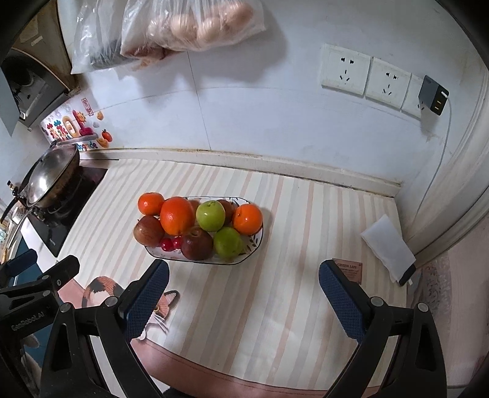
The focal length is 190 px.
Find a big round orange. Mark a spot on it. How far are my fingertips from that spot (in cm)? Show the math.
Where the fingertips would meet: at (245, 260), depth ≈ 12.9 cm
Big round orange: at (176, 215), depth ≈ 35.9 cm
Forward = object depth − fingertip depth = 35.9 − 12.9 = 23.0 cm
Right of the fingertips ≈ -13.3 cm
Down from the fingertips ≈ -2.2 cm
Straight-line distance = √(forward² + right² + down²) = √(23.0² + (-13.3)² + (-2.2)²) = 26.7 cm
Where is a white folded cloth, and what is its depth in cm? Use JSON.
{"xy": [388, 245], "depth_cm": 33.3}
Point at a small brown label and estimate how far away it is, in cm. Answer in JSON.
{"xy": [348, 269], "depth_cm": 33.5}
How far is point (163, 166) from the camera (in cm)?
56.4
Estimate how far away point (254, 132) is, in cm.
42.6
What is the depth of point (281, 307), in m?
0.311
